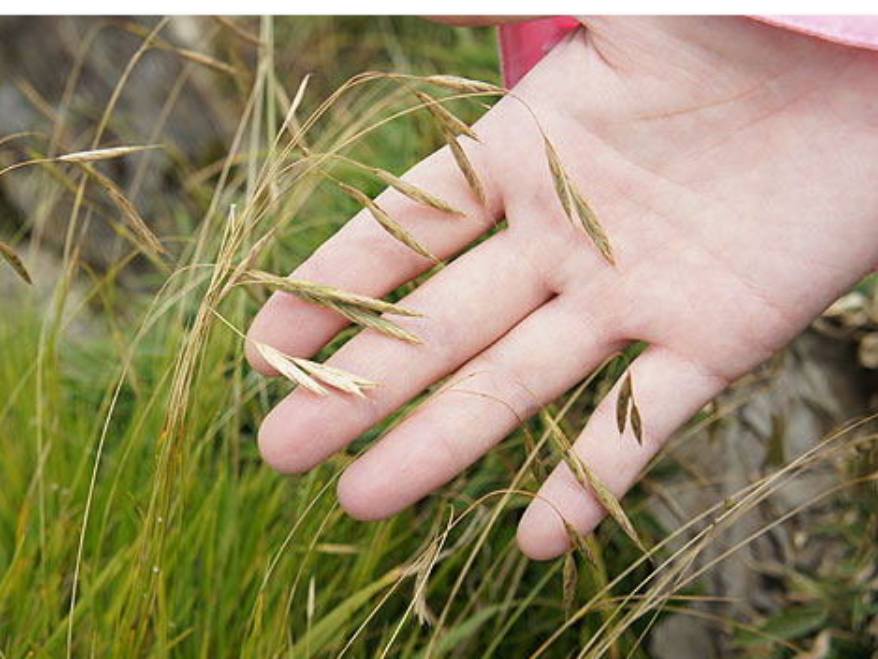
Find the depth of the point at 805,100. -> about 319 mm
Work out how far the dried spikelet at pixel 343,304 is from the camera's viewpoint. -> about 287 mm
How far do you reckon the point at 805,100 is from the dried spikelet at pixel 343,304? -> about 122 mm
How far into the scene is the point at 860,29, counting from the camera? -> about 306 mm
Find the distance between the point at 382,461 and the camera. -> about 302 mm
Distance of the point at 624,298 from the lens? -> about 317 mm
